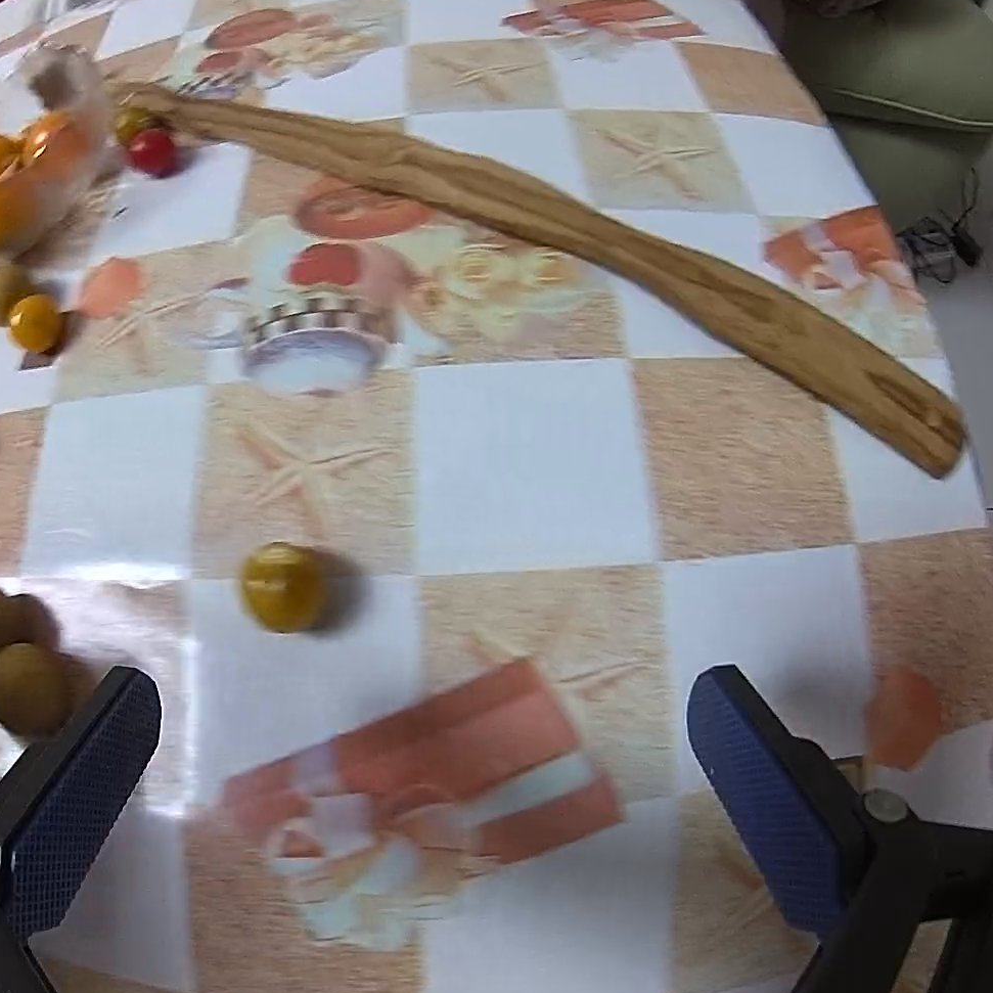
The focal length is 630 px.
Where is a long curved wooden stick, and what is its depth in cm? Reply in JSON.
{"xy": [734, 305], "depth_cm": 17.3}
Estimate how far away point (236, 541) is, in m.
0.174
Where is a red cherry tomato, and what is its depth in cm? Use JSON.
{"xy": [149, 148], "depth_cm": 22.0}
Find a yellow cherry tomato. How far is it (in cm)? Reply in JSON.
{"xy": [285, 591], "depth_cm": 15.1}
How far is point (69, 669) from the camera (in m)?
0.165
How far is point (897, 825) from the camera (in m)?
0.056
